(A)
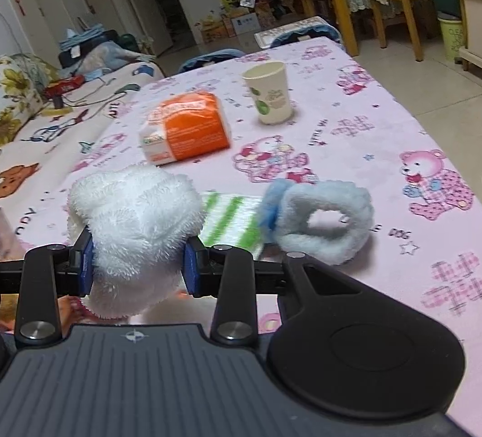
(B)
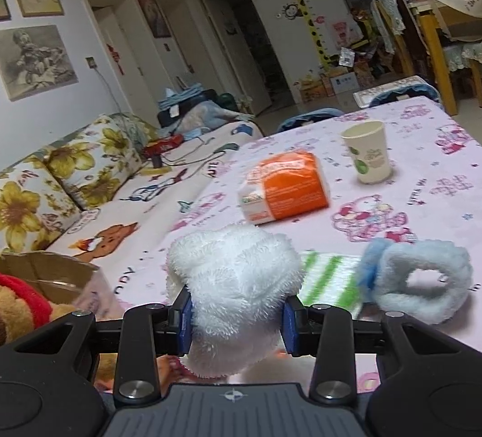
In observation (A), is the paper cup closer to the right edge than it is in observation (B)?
No.
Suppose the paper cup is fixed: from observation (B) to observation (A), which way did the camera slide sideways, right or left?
Right.
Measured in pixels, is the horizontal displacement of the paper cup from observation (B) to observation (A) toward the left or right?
Left.
